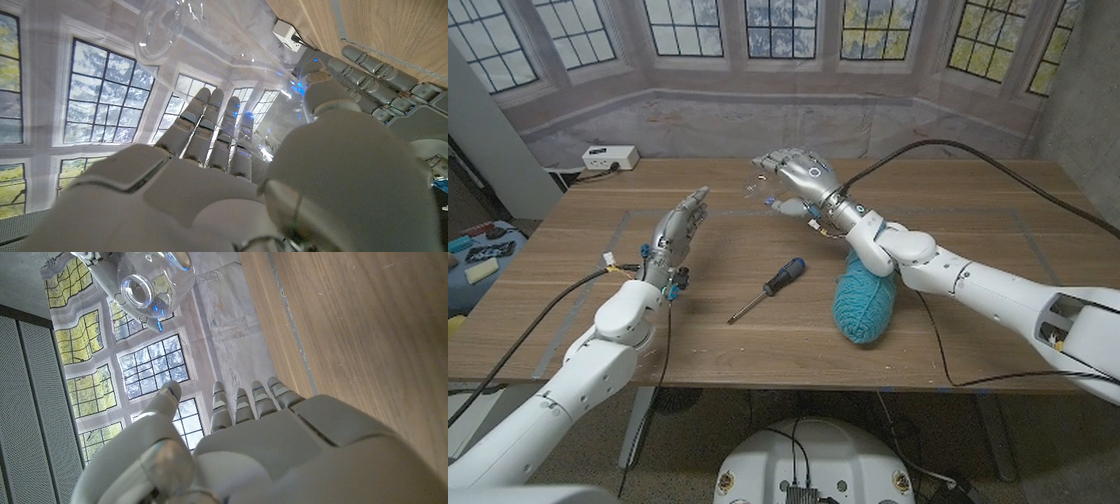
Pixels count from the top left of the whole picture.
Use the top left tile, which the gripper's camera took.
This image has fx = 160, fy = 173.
**Question:** how far is the point at (313, 103) from the point at (392, 36) in real life
Use inches. Leave out the unit.
**Answer:** 14.4

**Question:** Does the point at (388, 136) lie farther from the camera than the point at (181, 125)?
**Answer:** no

**Question:** Determine whether the point at (245, 10) is located at a distance greater than 39 in from the camera.
**Answer:** no

**Question:** Please report the distance between the lens and the point at (313, 103). Use inches. Leave out the unit.
**Answer:** 3.2

**Question:** Can you tell how far the point at (392, 36) is from the camera (inches)? Leave out the unit.
**Answer:** 11.3

